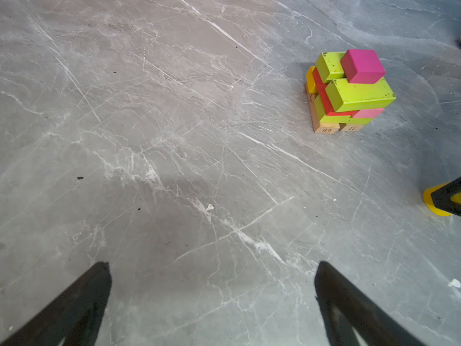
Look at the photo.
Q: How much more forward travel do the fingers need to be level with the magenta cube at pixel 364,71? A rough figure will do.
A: 16 cm
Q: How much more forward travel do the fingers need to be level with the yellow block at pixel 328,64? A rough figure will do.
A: 18 cm
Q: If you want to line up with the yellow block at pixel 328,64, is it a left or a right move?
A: Right
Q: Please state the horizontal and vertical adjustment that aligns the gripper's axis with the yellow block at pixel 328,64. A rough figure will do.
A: 13 cm right, 6 cm up
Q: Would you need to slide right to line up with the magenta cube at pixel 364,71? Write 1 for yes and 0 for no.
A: 1
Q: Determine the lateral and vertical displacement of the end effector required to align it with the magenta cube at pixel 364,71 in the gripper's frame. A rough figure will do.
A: 15 cm right, 6 cm up
